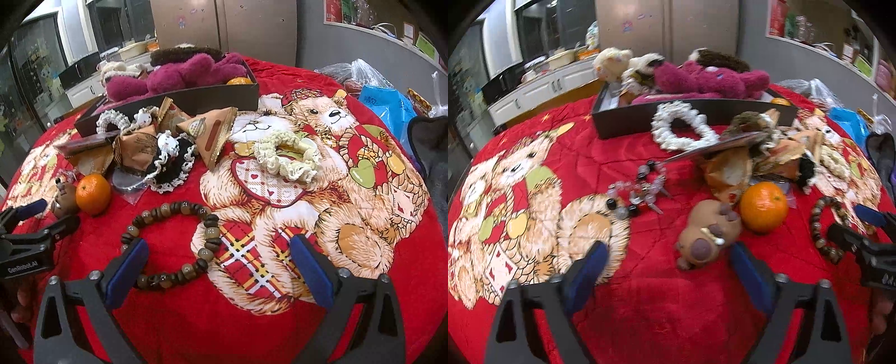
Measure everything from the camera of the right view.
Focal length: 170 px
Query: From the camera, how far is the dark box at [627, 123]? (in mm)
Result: 187 mm.
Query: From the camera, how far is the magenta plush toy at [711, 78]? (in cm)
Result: 19.6 cm.
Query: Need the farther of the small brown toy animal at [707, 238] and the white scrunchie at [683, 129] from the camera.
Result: The white scrunchie.
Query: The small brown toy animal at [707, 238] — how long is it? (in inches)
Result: 1.7 in.
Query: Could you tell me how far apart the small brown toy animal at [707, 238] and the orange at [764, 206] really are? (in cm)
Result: 4.7 cm.
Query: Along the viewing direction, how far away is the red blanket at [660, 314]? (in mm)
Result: 87 mm.
